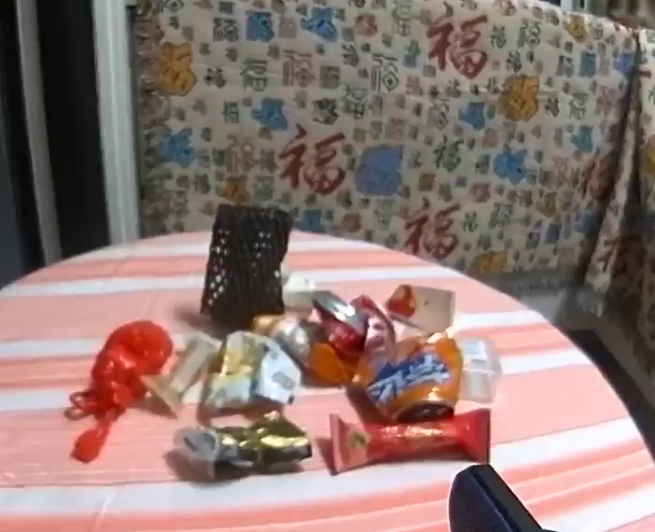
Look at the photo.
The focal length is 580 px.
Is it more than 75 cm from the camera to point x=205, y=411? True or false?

false

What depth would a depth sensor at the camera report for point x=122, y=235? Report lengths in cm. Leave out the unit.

93.7

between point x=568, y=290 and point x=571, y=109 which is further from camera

point x=568, y=290

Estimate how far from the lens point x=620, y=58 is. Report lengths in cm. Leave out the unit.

98.7

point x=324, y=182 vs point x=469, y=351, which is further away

point x=324, y=182

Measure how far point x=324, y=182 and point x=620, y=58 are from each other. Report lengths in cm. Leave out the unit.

65.8

